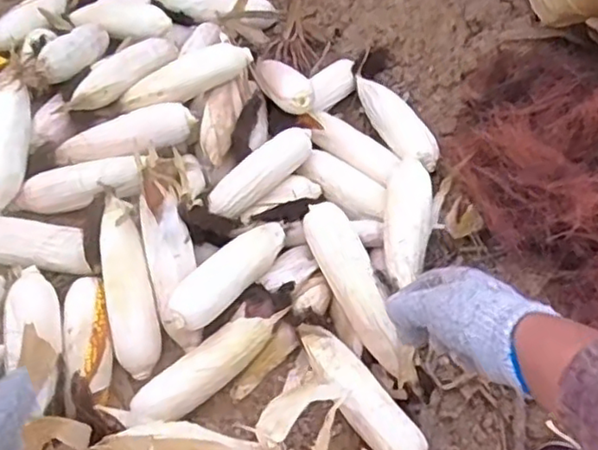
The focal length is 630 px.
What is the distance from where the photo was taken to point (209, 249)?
0.833 metres

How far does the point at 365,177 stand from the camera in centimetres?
90.4

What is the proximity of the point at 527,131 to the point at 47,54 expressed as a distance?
668 millimetres

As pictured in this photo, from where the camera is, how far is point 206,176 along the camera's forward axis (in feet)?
2.937

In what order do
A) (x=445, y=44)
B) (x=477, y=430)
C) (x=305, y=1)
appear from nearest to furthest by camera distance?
(x=477, y=430)
(x=445, y=44)
(x=305, y=1)

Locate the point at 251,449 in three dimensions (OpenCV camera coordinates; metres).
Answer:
(-0.052, 0.242, 0.683)

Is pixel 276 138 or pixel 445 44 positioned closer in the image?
pixel 276 138

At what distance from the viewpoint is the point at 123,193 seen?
2.806ft

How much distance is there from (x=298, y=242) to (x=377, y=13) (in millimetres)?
472

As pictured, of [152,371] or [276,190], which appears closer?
[152,371]

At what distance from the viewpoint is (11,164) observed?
2.804 ft

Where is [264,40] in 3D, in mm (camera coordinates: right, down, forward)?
(-59, -313, 1076)

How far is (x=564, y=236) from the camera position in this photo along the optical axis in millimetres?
747

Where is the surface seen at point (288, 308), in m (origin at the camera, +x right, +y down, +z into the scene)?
(-0.013, 0.104, 0.791)

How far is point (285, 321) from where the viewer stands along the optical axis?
794mm

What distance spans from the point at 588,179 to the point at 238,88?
50.7cm

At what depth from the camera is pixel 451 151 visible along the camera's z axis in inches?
35.35

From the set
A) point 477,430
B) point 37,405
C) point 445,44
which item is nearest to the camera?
point 37,405

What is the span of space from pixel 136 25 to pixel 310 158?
38.1 cm

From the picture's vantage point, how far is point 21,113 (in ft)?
2.869

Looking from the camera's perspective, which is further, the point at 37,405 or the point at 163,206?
the point at 163,206

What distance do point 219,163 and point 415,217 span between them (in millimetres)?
285

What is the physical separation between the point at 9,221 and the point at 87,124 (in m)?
0.206
